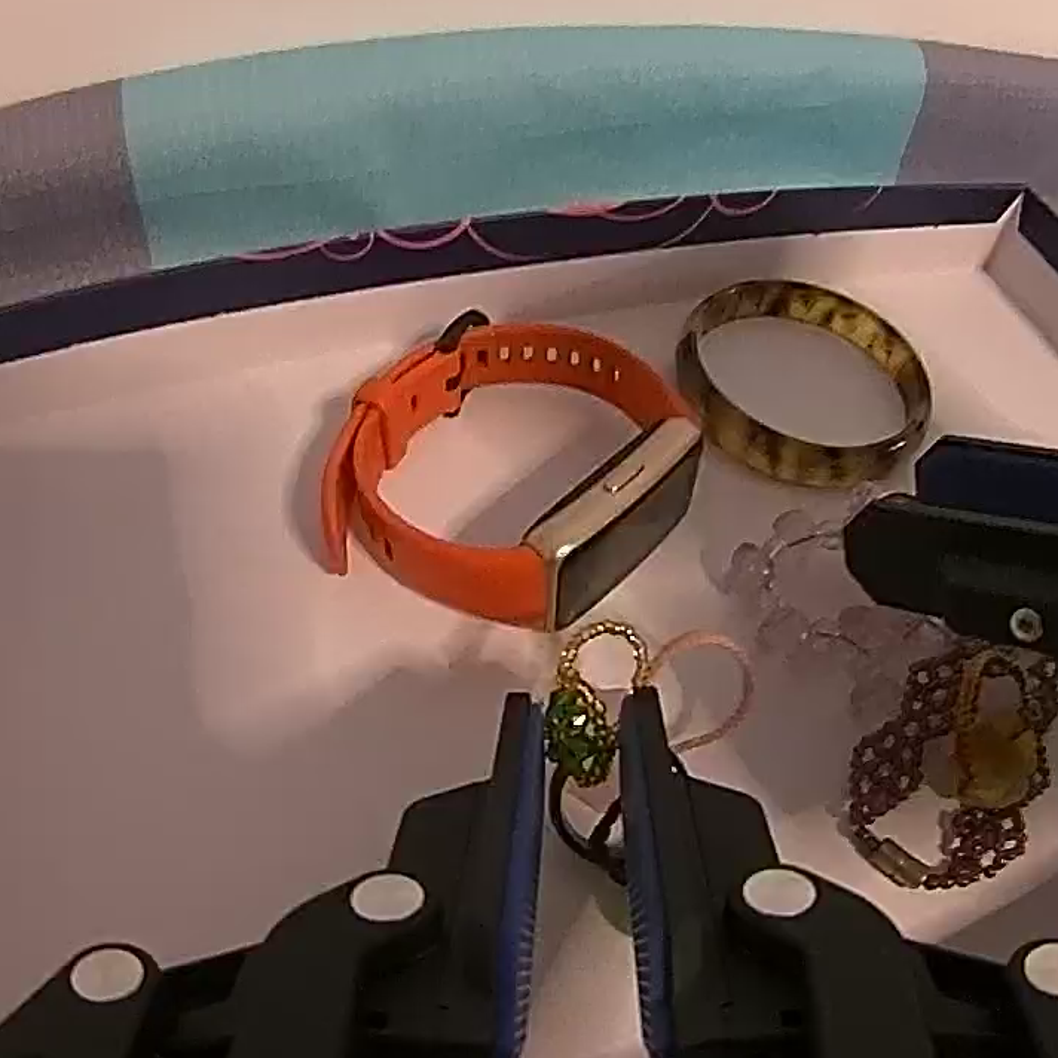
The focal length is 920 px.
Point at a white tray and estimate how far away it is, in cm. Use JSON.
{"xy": [150, 724], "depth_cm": 14.2}
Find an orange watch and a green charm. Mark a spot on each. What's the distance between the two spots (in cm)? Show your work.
Orange watch: at (629, 502), depth ~ 15.4 cm
Green charm: at (580, 737), depth ~ 12.7 cm
Offset across the image ~ 3.4 cm
Depth offset = 15.4 - 12.7 = 2.7 cm
Total distance = sqrt(offset across the image**2 + depth offset**2) = sqrt(3.4**2 + 2.7**2) = 4.3 cm
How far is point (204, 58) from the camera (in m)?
0.215
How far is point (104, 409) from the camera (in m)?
0.182
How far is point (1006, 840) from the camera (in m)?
0.141
